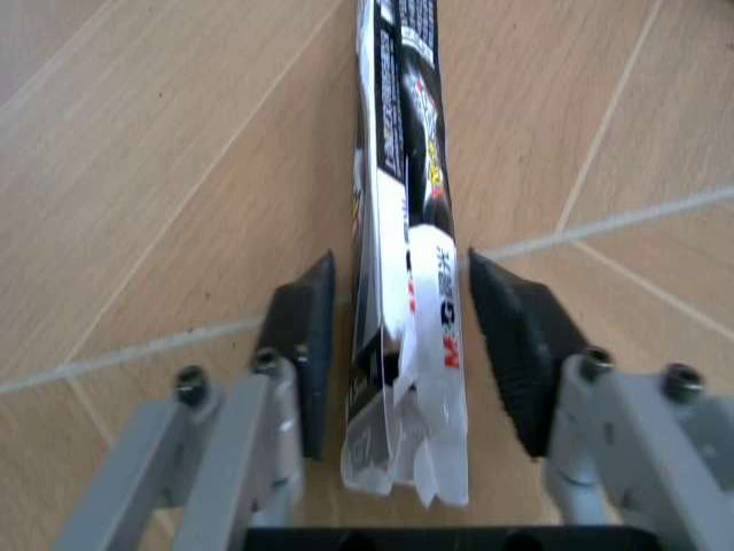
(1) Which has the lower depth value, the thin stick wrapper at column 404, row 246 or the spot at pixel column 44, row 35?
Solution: The thin stick wrapper at column 404, row 246
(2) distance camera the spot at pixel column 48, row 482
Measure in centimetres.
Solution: 14.7 cm
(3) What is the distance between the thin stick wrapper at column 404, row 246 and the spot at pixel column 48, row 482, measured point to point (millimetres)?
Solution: 158 mm
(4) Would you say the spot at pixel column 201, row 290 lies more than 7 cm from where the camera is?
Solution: Yes
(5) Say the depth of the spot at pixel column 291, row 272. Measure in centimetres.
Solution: 16.4 cm
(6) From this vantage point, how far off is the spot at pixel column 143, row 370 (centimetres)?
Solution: 15.8 cm
